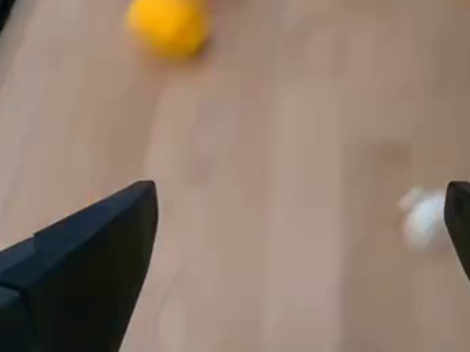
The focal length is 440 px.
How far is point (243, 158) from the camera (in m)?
0.317
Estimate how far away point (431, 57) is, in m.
0.347
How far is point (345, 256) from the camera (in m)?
0.282
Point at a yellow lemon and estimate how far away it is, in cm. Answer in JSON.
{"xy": [166, 12], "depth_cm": 32.9}
